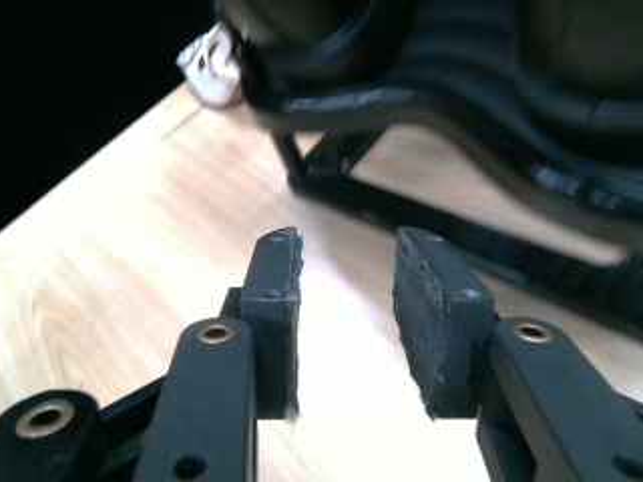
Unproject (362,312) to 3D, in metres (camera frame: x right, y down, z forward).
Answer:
(0.025, 0.044, 0.272)

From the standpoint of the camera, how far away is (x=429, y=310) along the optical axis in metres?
0.08

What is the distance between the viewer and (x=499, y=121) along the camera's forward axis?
181 mm

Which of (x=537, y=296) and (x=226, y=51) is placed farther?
(x=226, y=51)

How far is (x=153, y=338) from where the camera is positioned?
31.0 centimetres

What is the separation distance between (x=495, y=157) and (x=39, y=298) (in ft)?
1.27

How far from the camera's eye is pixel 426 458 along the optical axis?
213 mm

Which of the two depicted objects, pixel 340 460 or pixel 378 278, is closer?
pixel 340 460

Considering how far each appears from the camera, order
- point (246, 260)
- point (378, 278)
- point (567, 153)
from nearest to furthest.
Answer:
point (567, 153), point (378, 278), point (246, 260)

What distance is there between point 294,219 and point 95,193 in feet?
0.80

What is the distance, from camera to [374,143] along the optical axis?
0.36 m

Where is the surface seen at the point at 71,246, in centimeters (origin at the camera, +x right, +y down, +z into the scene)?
(-23.8, 0.5, 40.8)

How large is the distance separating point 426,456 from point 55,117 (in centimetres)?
60.1

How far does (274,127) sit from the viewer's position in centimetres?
24.8

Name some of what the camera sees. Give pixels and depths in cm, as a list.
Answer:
- black rack [541, 151]: 16.6 cm
- counter [89, 292]: 36.2 cm

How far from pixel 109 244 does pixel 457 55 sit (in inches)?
12.92

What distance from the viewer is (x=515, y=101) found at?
18.3 centimetres

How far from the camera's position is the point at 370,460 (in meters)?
0.22
